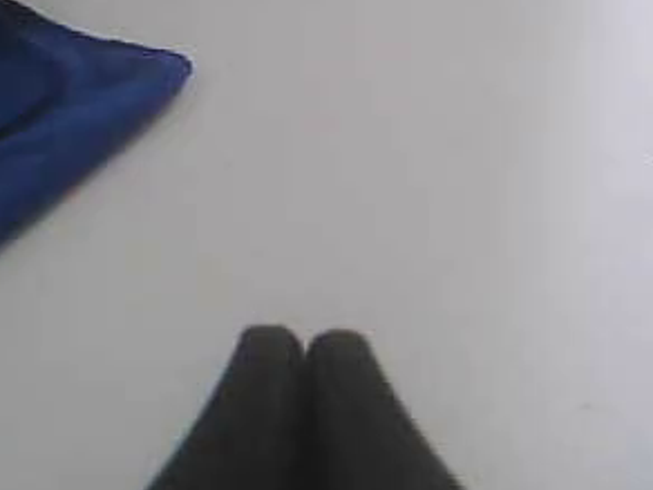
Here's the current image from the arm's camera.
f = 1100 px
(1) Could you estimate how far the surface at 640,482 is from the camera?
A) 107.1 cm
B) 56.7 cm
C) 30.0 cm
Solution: C) 30.0 cm
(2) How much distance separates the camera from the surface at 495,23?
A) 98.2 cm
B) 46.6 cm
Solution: B) 46.6 cm
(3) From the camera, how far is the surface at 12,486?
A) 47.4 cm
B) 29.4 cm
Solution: B) 29.4 cm
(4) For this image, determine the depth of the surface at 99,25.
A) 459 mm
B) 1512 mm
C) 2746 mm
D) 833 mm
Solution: A) 459 mm
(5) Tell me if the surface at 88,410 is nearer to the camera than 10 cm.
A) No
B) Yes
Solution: A) No
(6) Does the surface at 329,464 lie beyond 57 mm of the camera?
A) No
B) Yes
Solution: B) Yes
